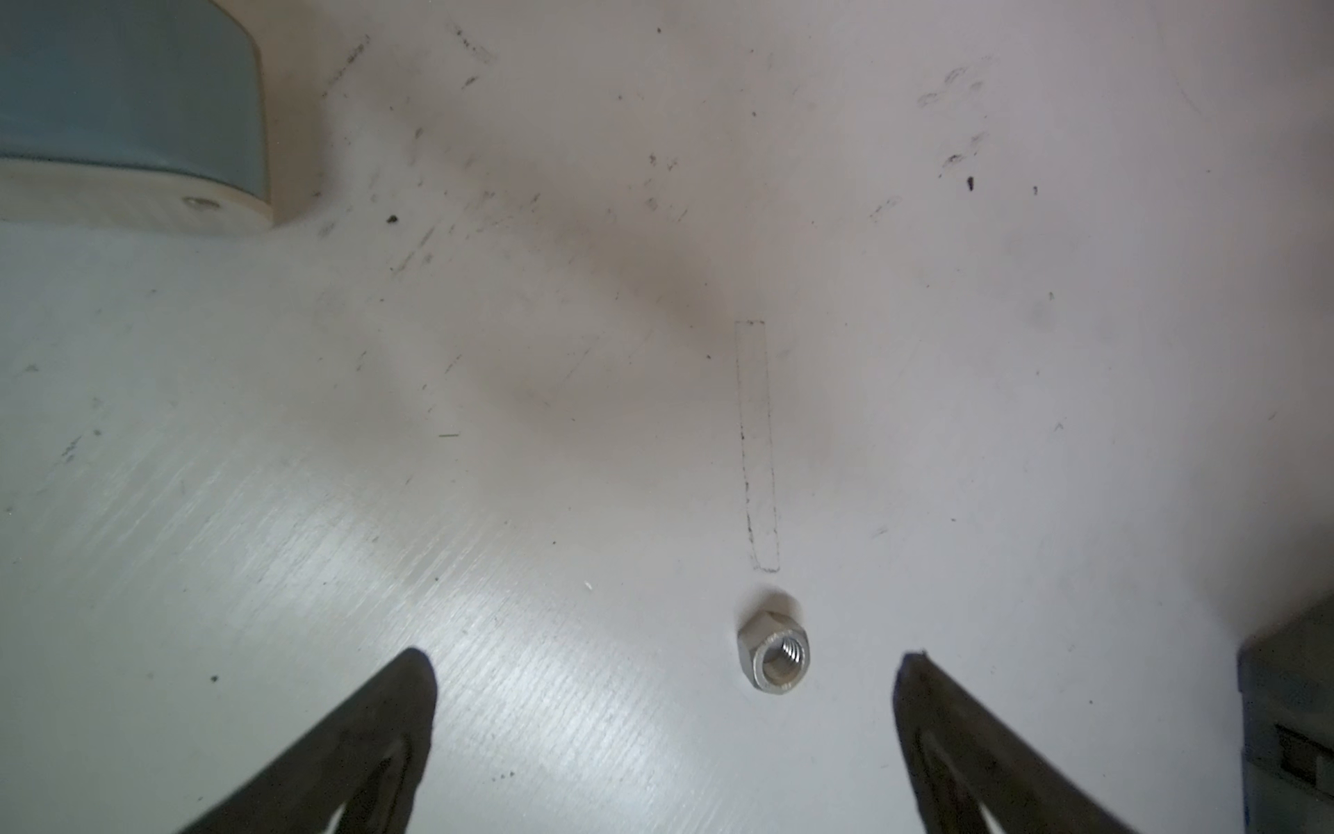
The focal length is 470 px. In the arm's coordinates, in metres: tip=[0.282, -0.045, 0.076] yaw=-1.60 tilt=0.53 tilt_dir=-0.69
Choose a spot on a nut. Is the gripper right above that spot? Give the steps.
Nut: pixel (771, 638)
Spot straight below the gripper: (593, 563)
Gap right in the image ≈ 0.063 m
Gap up in the image ≈ -0.029 m
Image right, in the arm's axes = (cos(yaw), sin(yaw)) = (cos(-1.60), sin(-1.60)) = (-0.029, -1.000)
Image up, in the arm's axes = (-sin(yaw), cos(yaw)) = (1.000, -0.029)
Move = gap right × image right + gap up × image up = 0.063 × (-0.029, -1.000) + (-0.029) × (1.000, -0.029) = (-0.031, -0.062) m
Goal = tip + move = (0.282, -0.045) + (-0.031, -0.062) = (0.251, -0.107) m
Distance to move = √((-0.031)² + (-0.062)²) = 0.069 m
Lined up (within 0.02 m)? 0.069 ≥ 0.02, so no
